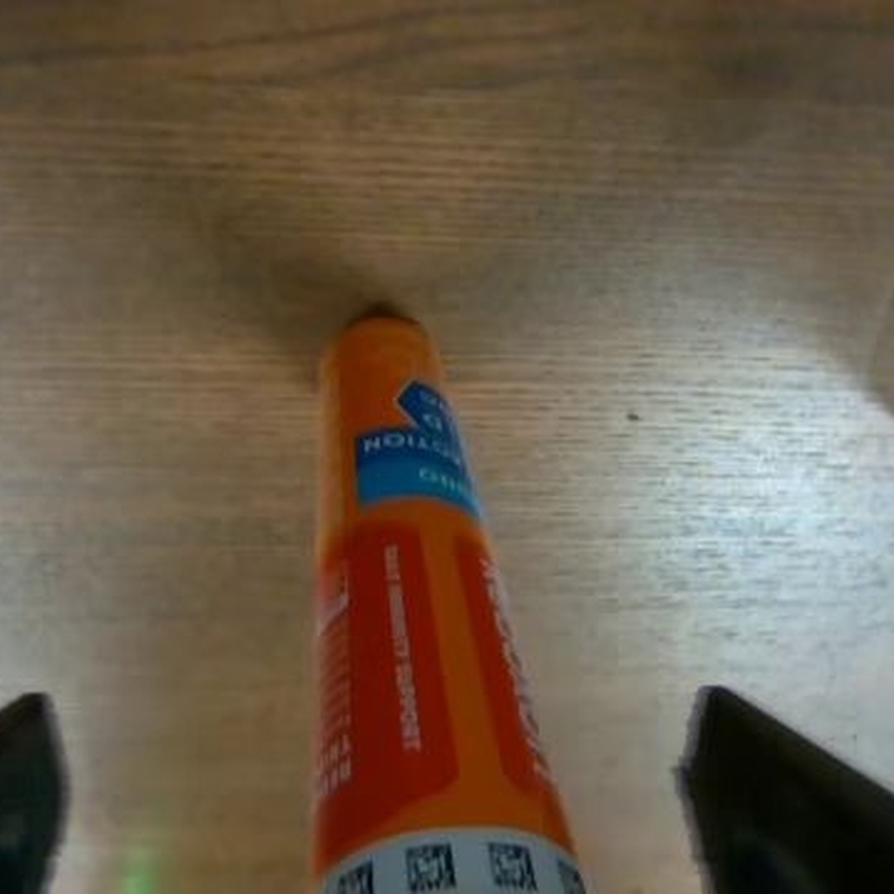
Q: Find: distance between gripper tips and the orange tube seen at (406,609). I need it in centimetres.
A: Approximately 1.5 centimetres.
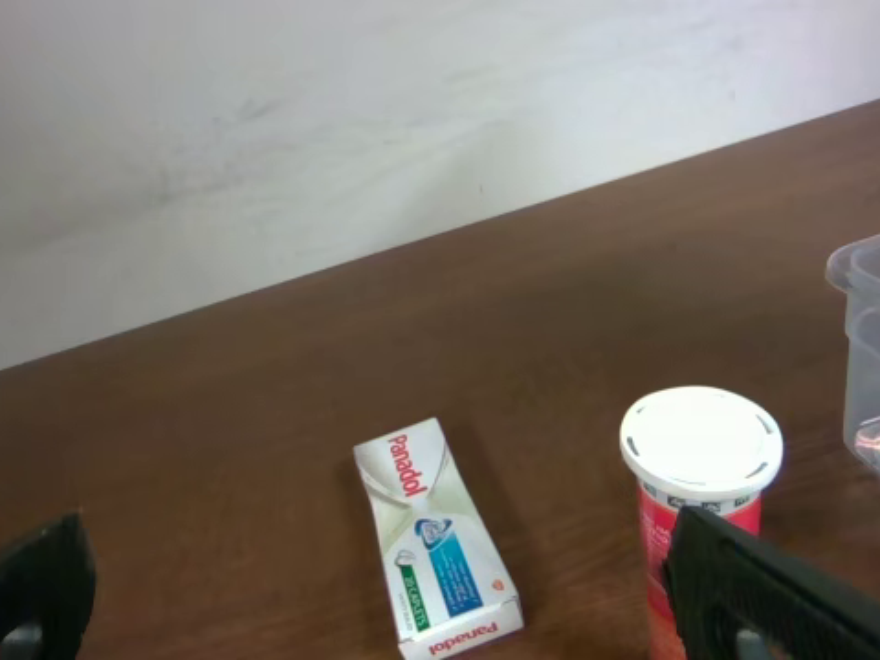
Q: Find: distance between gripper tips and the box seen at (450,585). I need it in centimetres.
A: Approximately 17.1 centimetres.
